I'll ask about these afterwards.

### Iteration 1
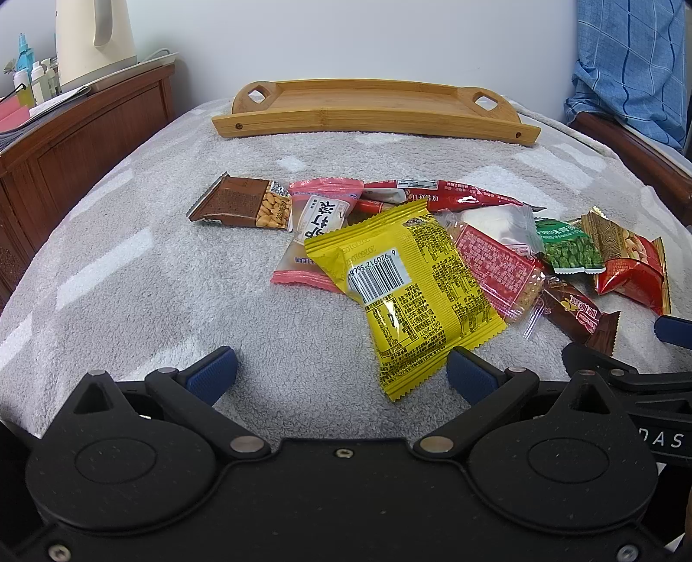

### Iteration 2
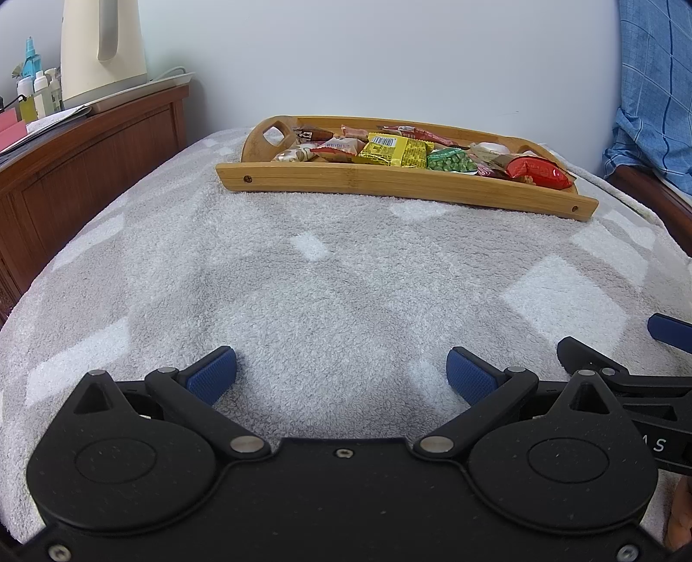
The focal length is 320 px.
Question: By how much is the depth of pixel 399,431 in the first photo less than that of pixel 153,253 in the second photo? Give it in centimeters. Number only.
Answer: 9.3

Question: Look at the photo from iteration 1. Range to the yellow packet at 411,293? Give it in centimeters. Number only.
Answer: 15.2

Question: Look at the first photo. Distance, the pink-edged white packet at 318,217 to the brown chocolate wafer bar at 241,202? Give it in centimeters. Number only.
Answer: 6.7

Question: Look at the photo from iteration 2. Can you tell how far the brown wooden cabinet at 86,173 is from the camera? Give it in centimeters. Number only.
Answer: 31.1

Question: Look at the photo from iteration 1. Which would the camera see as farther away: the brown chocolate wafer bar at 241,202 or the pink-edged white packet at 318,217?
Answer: brown chocolate wafer bar

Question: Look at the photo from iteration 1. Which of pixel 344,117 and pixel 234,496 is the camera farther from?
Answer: pixel 344,117

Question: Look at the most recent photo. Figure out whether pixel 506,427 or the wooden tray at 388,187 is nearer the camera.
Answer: pixel 506,427

